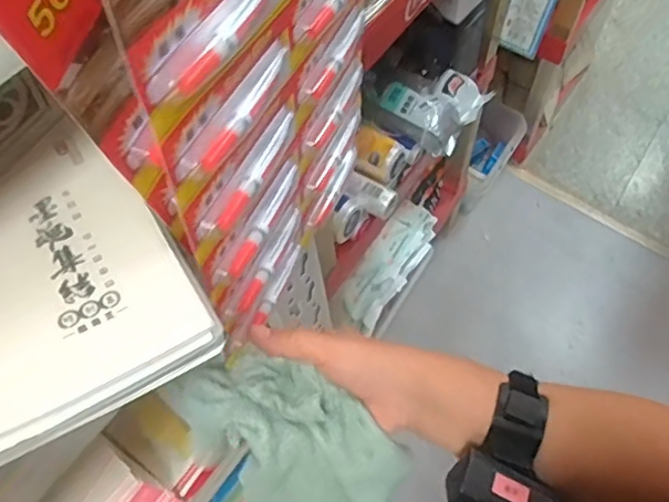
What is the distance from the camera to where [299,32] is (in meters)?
0.365

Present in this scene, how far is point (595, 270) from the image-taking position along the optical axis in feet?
4.822

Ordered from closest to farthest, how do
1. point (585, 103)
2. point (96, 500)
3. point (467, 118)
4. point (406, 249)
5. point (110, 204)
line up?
point (110, 204) < point (96, 500) < point (467, 118) < point (406, 249) < point (585, 103)

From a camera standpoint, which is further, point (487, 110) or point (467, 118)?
point (487, 110)

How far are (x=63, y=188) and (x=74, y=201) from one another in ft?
0.037

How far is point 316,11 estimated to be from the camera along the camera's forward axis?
0.375m

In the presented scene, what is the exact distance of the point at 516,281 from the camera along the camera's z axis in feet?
4.886

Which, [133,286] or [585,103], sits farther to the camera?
[585,103]

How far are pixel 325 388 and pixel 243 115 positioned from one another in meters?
0.207

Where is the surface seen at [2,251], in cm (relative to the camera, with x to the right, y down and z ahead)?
(-16.6, -0.1, 33.5)

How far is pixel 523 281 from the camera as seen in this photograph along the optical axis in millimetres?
1487

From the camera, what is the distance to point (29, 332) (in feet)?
1.020

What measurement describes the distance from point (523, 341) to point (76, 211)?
1.261m

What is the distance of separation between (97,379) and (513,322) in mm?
1279

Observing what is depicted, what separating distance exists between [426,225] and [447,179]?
0.163m

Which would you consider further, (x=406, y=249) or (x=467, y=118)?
(x=406, y=249)

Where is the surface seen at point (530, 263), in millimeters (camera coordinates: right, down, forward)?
(492, 33, 1503)

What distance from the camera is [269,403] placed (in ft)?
1.466

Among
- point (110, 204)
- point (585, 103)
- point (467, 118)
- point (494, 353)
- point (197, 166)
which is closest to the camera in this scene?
point (197, 166)

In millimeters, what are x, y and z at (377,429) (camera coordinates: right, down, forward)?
(31, 123, 436)

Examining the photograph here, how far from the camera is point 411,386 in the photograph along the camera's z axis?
42.5cm

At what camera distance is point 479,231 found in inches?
61.24

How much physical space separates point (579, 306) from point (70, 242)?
133.1 cm
